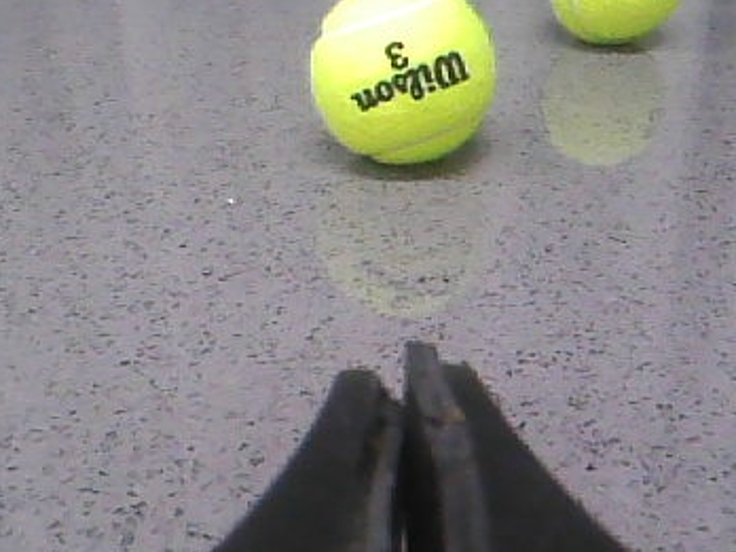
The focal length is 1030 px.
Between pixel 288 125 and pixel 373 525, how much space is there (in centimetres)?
35.4

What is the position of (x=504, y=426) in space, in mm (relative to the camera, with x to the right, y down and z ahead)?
(13, 14, 101)

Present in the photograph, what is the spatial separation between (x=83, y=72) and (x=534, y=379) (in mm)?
316

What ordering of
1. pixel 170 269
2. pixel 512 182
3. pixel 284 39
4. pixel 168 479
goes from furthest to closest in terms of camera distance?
pixel 284 39, pixel 512 182, pixel 170 269, pixel 168 479

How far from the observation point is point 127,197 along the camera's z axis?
14.60 inches

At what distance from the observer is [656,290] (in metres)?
0.303

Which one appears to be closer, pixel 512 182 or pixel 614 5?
pixel 512 182

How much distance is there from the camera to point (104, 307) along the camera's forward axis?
30.4cm

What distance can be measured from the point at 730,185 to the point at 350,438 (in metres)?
0.301

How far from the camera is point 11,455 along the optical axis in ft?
0.810

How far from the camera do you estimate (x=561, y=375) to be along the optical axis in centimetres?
26.8

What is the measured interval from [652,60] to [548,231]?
0.195 meters

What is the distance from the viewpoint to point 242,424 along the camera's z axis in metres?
0.254

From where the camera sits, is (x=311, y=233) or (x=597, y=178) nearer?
(x=311, y=233)

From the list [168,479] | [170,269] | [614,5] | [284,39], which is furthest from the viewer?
[284,39]

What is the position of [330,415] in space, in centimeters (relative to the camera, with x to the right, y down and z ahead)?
(-0.4, 1.4, 10.6)

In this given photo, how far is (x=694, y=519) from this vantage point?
0.724 feet

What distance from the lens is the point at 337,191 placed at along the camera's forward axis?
0.369 m

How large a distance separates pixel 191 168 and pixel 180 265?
0.255 ft

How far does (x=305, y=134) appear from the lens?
41.9 cm

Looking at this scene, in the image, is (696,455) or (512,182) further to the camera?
(512,182)

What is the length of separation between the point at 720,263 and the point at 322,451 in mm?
246

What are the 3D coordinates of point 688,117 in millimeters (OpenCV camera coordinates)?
(133, -66, 425)
